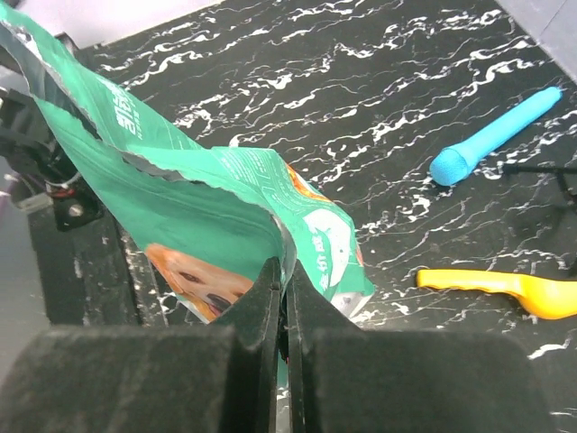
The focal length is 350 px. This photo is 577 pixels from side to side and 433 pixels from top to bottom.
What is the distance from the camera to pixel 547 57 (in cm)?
56.7

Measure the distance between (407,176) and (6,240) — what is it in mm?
607

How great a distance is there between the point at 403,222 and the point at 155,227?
387 millimetres

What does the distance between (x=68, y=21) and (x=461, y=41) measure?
0.713 m

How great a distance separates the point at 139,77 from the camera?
0.625 m

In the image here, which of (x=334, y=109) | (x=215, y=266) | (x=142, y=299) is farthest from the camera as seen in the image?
(x=334, y=109)

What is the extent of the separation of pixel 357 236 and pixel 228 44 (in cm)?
42.3

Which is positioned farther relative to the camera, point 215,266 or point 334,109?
point 334,109

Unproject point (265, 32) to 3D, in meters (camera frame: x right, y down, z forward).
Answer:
(-0.043, -0.339, 0.638)

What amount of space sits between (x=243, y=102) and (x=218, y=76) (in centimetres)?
7.6

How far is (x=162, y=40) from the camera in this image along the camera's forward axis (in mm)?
653

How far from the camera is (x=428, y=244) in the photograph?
0.472m

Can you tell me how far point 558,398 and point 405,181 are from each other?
31.2 centimetres

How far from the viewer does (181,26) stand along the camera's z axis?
2.174ft

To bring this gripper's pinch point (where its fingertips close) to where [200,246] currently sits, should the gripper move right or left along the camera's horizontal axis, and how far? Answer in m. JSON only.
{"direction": "left", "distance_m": 0.041}

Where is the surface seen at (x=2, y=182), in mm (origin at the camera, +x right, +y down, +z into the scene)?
(-463, -60, 564)

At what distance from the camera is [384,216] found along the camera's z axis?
19.35 inches

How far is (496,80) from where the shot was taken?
55.8 cm

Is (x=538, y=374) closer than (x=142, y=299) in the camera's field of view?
Yes

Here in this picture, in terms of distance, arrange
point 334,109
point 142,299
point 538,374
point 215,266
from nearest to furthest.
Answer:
point 215,266
point 538,374
point 142,299
point 334,109

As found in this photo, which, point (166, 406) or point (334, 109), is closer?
point (166, 406)

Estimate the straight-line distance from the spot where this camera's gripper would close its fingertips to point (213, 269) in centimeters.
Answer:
4.3

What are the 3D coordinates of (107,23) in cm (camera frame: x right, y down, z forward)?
(-34.6, -37.6, 66.8)

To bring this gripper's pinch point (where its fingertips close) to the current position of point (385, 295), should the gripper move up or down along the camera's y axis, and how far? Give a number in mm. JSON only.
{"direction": "down", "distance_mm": 77}

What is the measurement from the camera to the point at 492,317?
1.417 ft

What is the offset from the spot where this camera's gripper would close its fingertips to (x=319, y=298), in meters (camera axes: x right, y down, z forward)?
(0.010, 0.002, -0.050)

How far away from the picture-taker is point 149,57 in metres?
0.641
